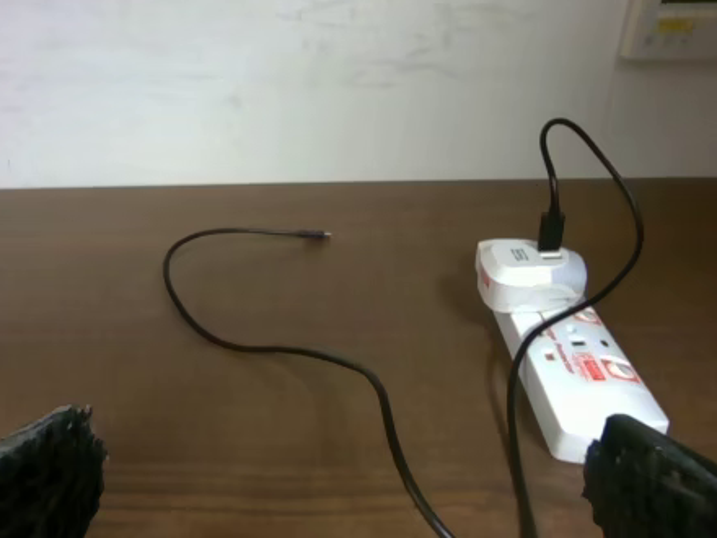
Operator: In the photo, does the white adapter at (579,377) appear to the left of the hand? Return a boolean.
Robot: false
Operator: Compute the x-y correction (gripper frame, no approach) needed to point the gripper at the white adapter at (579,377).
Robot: right by 13.4 centimeters / down by 12.9 centimeters
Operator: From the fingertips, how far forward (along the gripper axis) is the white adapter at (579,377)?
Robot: 17.7 centimeters
